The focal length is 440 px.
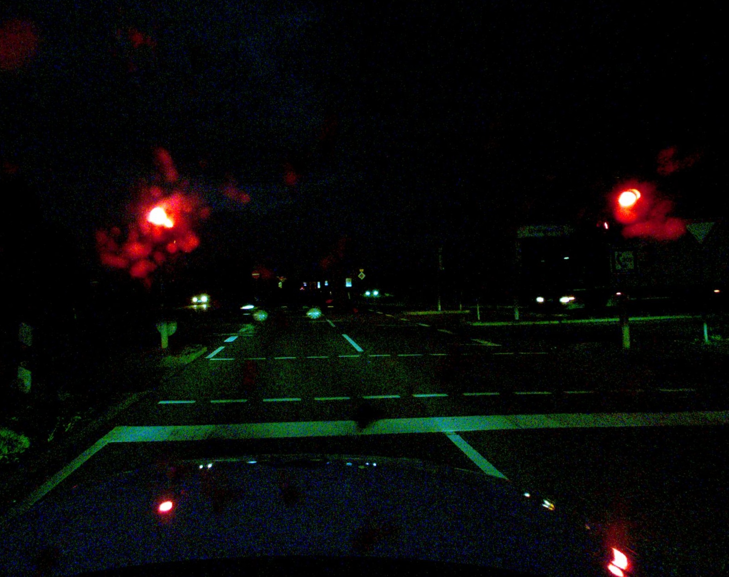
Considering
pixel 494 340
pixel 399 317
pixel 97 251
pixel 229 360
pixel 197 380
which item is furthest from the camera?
pixel 97 251

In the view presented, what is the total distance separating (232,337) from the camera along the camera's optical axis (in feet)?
44.9

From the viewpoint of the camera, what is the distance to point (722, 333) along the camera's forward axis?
14.5m

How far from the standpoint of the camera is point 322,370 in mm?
8185

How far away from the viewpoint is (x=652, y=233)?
82.7 feet

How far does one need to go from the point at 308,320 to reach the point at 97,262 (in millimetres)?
21398

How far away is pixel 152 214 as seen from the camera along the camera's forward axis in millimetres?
9783

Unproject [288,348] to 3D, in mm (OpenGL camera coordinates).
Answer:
(-2016, -1527, -11325)

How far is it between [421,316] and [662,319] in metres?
9.25

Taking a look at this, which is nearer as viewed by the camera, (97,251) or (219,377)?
(219,377)

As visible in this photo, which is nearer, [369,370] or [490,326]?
[369,370]

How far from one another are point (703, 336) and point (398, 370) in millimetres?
9898

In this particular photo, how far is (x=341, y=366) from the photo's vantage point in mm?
8565

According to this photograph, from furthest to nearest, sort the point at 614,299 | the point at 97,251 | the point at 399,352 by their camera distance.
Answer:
the point at 97,251, the point at 614,299, the point at 399,352

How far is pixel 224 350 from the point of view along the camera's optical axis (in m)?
10.7

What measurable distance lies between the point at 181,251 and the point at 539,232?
14304mm

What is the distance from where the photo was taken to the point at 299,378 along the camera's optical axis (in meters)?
7.43

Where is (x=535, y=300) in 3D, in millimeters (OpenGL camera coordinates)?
(11341, -847, -33104)

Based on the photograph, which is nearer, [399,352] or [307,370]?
[307,370]

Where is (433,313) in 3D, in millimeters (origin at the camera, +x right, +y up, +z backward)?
(3684, -1391, -26158)

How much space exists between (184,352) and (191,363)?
2.61 ft

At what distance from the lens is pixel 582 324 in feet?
58.2

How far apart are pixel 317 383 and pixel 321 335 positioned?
23.7 feet
